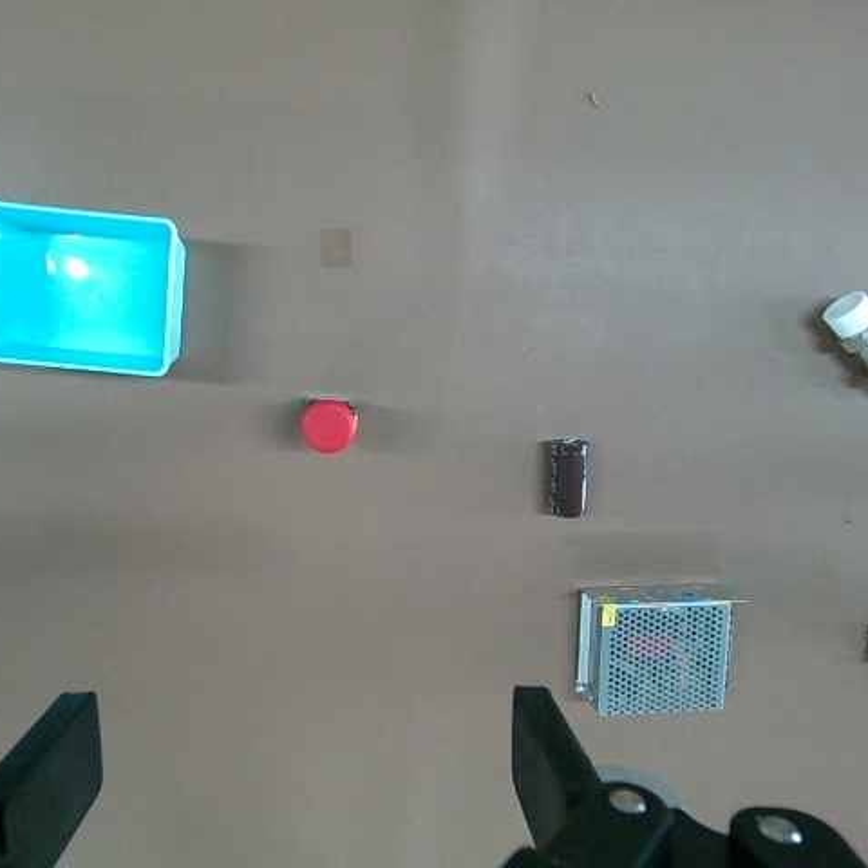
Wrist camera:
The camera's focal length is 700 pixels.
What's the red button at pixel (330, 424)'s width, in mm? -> Approximately 42 millimetres.
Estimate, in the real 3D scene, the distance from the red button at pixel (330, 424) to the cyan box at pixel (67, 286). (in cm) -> Approximately 24.3 centimetres.
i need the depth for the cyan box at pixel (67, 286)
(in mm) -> Approximately 555 millimetres.
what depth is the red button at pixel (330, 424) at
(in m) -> Approximately 0.505 metres.
